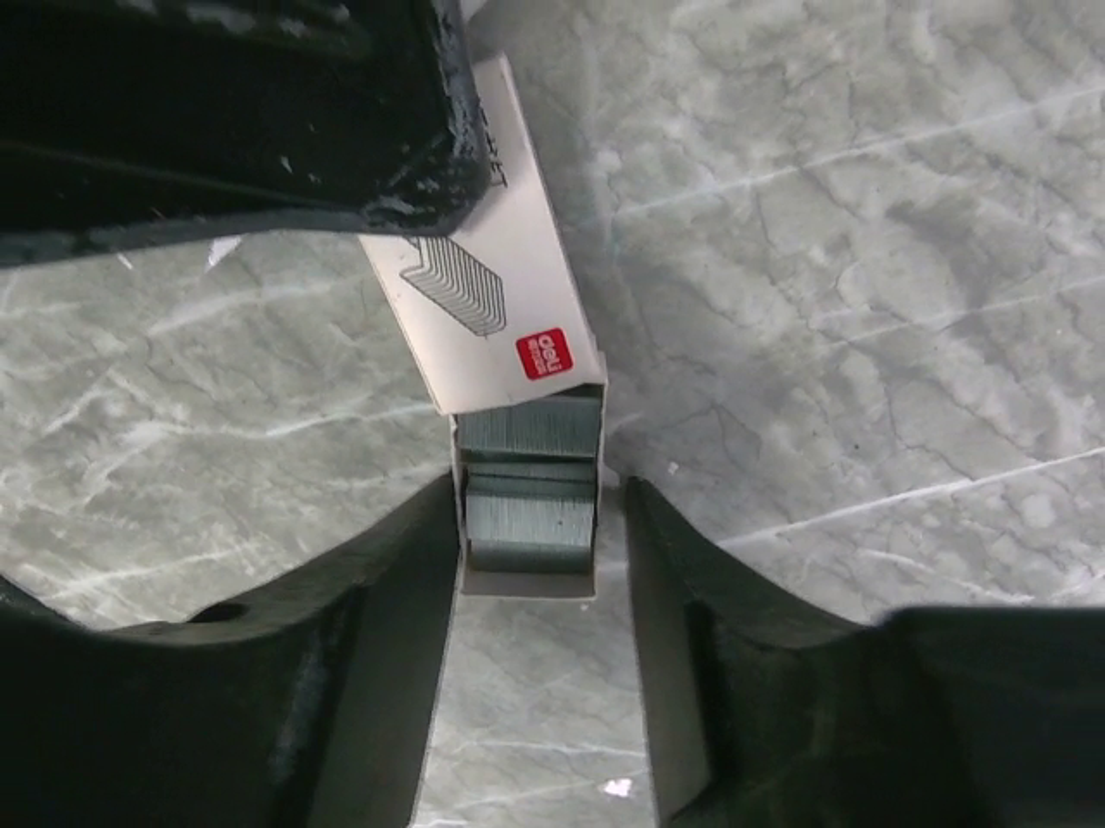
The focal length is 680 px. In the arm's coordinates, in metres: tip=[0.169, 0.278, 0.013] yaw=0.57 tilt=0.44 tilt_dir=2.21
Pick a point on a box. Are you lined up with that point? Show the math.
Box: at (486, 297)
Spot straight below the gripper: (540, 494)
Offset right in the image: about -0.006 m
Offset up in the image: about 0.049 m
Image right, in the arm's axes = (cos(yaw), sin(yaw)) = (cos(0.57), sin(0.57)) = (0.842, 0.540)
Image up, in the arm's axes = (-sin(yaw), cos(yaw)) = (-0.540, 0.842)
Move = offset right * image right + offset up * image up = -0.006 * (0.842, 0.540) + 0.049 * (-0.540, 0.842) = (-0.032, 0.038) m
Target = tip + move = (0.169, 0.278) + (-0.032, 0.038) = (0.137, 0.316) m
Length of the move = sqrt((-0.032)^2 + 0.038^2) = 0.050 m
Lined up (within 0.02 m)? 0.050 >= 0.02, so no
